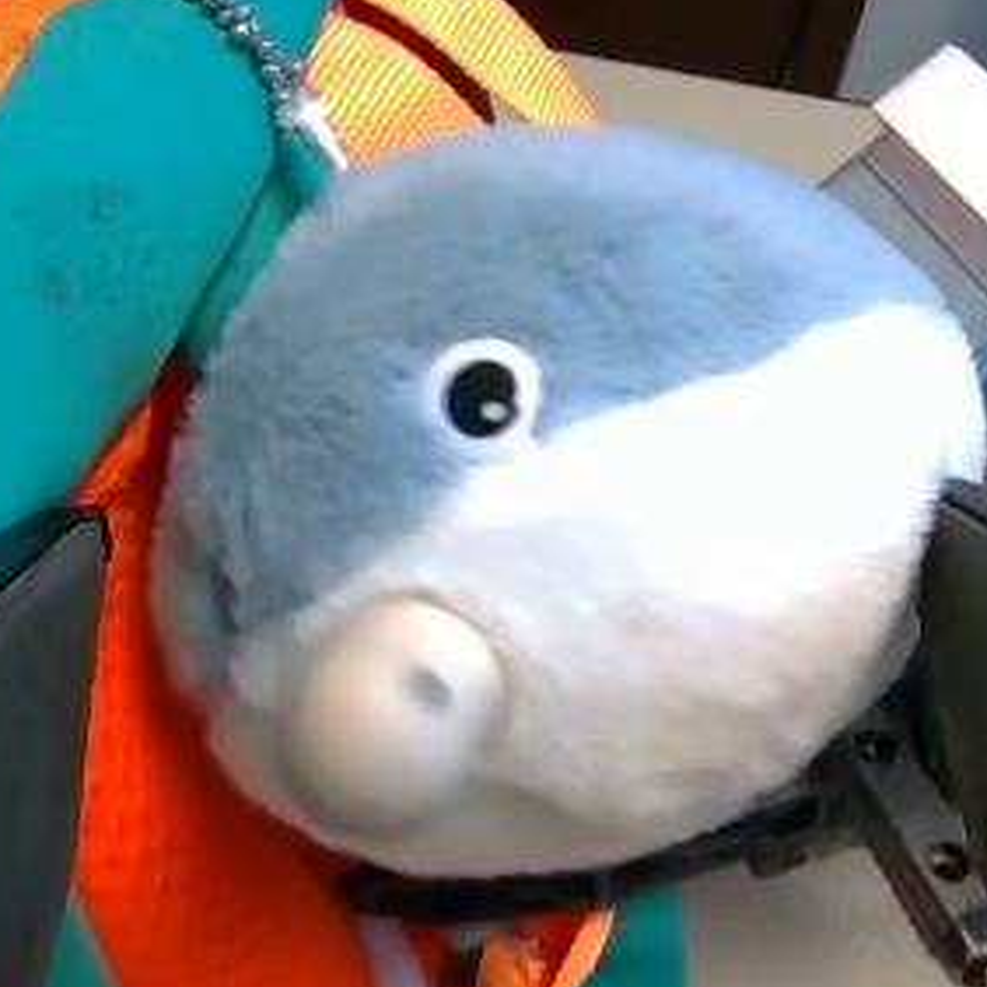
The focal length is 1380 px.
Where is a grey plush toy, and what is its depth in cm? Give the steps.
Position in the image: (579, 432)
Edges: (399, 869), (710, 149)
Size in pixels = sqrt((710 - 399)**2 + (869 - 149)**2) = 784 px
Physical size ~ 7.2 cm
Depth = focal length * physical size / size in pixels = 1380 * 7.2 / 784 = 12.7 cm
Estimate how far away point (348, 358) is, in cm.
12.2
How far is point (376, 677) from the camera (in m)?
0.116
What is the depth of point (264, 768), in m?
0.127
